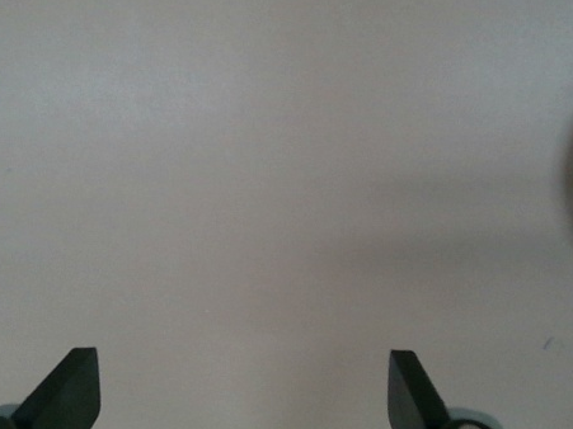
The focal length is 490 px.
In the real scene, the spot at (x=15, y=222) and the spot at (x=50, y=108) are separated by 16cm, point to point.
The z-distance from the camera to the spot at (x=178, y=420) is 70cm.
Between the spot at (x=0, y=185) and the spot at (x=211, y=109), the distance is 30cm.
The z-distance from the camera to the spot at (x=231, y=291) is 66cm.
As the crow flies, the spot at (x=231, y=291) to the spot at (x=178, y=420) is 21cm.
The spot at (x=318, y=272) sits 66cm from the camera.
